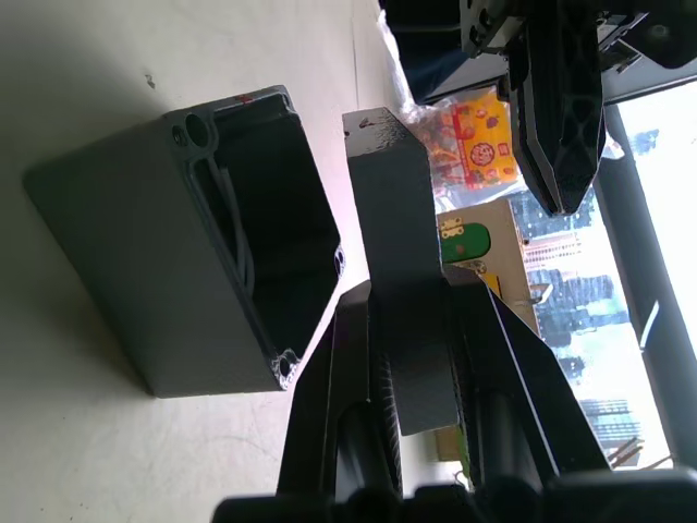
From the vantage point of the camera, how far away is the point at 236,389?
4.32 inches

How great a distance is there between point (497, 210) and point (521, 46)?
296 mm

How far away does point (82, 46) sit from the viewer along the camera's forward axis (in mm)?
110

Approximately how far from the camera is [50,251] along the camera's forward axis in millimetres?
96

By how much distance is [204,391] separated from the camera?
0.369 ft

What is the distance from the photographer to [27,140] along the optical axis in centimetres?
9.3

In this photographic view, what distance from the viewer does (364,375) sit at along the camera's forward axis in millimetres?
67

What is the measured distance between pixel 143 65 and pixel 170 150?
2.54 inches

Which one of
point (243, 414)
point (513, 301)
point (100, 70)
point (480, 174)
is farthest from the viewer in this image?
point (480, 174)

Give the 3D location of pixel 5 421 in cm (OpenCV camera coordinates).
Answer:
(-6.7, 3.2, 8.2)

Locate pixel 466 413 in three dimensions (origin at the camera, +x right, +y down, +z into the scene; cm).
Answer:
(1.8, 2.3, 6.4)

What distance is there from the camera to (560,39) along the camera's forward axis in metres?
0.144

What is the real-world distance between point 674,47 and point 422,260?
6.54 inches

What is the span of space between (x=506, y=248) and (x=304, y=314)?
33.5cm

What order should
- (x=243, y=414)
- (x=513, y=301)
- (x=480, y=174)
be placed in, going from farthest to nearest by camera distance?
1. (x=480, y=174)
2. (x=513, y=301)
3. (x=243, y=414)

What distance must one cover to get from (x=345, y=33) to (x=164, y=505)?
0.377 m

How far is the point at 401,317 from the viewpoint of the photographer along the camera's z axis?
90 mm

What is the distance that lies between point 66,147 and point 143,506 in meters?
0.092

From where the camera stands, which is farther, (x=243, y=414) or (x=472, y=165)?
(x=472, y=165)

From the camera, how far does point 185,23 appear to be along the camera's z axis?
0.155m

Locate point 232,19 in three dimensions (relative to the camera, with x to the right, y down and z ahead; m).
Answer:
(-0.052, -0.106, 0.187)

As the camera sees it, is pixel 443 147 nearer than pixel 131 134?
No
